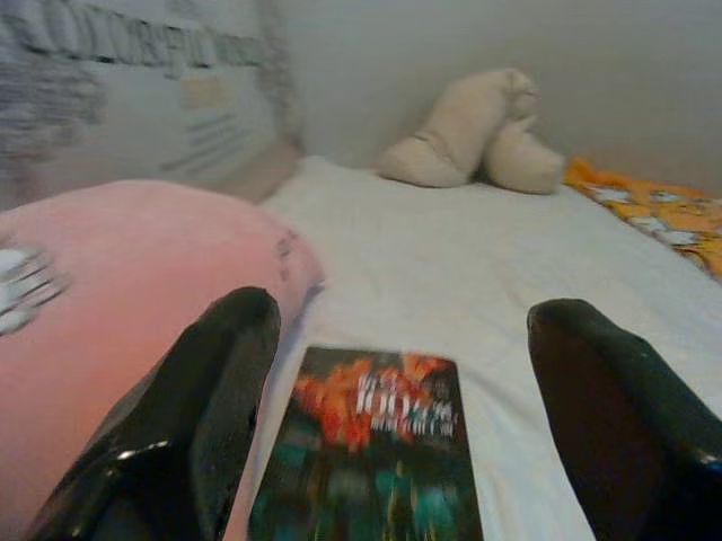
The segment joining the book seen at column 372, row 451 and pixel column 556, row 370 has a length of 27.7 centimeters.
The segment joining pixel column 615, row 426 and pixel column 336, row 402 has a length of 33.2 centimeters.
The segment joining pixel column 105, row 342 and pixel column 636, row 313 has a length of 62.1 centimeters.
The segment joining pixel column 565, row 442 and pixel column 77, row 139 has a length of 51.7 centimeters.
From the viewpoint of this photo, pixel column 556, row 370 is 9.1 centimeters away.
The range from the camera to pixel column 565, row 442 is 8.5 centimeters.
